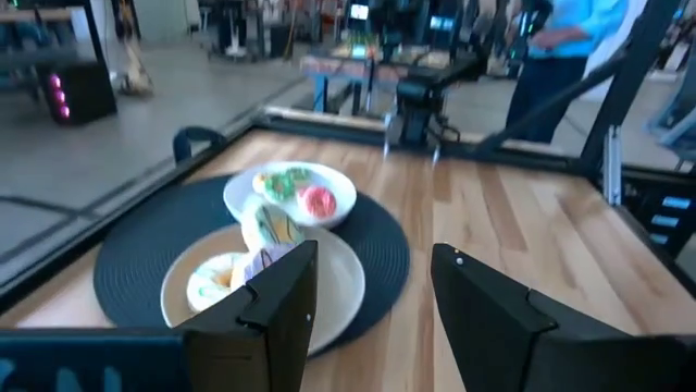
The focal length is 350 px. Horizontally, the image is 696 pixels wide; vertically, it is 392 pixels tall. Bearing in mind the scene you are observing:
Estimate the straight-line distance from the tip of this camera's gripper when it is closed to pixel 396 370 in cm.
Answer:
24.9

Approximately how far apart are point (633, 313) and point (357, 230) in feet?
1.125

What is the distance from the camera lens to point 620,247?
51.5 cm

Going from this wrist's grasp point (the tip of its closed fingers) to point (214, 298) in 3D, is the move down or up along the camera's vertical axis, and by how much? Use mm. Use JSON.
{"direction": "down", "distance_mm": 73}

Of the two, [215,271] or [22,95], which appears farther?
[22,95]

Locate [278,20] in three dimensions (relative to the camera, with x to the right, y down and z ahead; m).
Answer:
(-0.900, -2.249, 4.397)

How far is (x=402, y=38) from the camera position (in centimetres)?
55.7

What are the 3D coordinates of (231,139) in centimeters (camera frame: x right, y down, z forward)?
(-25.0, -12.4, 73.5)

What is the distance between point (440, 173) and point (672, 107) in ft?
8.606

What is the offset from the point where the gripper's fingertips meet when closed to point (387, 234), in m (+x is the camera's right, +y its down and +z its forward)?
(0.042, 0.030, 0.388)

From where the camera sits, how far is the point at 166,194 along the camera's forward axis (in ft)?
1.764

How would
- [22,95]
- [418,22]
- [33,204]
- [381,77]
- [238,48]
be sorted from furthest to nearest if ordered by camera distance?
[238,48] → [22,95] → [33,204] → [381,77] → [418,22]

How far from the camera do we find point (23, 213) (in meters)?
1.813

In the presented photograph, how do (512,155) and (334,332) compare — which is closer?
(334,332)

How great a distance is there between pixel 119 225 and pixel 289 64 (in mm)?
5130

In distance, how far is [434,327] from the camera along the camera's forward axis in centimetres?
36.2

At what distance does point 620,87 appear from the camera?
64.9 centimetres

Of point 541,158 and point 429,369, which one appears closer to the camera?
point 429,369

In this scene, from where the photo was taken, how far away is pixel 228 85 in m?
4.184

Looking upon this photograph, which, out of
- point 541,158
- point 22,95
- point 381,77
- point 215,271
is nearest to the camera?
point 215,271

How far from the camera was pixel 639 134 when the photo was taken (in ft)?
8.014

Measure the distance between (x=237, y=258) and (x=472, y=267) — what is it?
32.6 centimetres

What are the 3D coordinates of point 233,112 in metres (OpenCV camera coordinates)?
(-1.127, -0.832, 3.375)

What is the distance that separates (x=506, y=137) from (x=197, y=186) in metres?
0.614

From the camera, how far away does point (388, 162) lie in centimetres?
72.0

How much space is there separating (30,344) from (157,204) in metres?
0.540

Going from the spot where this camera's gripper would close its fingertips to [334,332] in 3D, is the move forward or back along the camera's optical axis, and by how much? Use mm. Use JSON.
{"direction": "forward", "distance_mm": 212}
